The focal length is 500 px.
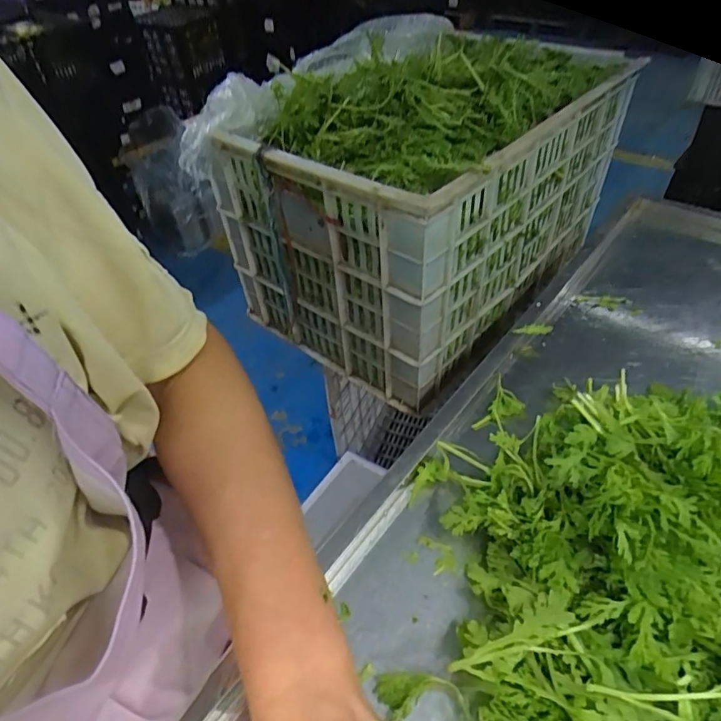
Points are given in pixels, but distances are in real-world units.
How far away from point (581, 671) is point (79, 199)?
15.92 inches

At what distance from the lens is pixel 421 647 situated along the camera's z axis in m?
0.387

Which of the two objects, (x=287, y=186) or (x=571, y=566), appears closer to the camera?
(x=571, y=566)

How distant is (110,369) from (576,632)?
0.339 metres

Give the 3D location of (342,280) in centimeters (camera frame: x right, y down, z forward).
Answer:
(-2.8, -11.9, 74.4)

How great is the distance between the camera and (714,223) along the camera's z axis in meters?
0.709

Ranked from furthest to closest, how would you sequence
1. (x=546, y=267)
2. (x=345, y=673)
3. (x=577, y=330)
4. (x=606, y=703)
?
(x=546, y=267) → (x=577, y=330) → (x=606, y=703) → (x=345, y=673)

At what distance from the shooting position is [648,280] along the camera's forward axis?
0.673 metres

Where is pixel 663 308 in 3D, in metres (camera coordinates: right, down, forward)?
(0.391, -0.067, 0.644)

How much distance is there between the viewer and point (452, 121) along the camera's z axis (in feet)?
2.520

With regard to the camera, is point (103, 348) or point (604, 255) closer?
point (103, 348)

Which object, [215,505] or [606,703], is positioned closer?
[215,505]

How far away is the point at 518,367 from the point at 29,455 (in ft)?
1.648

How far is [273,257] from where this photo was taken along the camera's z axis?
829 millimetres

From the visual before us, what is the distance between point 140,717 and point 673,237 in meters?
0.810

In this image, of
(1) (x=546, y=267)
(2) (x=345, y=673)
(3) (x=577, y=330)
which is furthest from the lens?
(1) (x=546, y=267)

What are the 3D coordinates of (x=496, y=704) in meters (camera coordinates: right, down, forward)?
(0.090, 0.227, 0.330)

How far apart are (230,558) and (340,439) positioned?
1.042 m

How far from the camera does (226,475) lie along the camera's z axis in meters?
0.275

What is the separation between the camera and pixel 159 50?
2271 mm

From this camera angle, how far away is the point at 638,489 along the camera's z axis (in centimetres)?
33.6

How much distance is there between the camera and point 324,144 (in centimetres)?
75.7

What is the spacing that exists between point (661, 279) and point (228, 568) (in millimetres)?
666
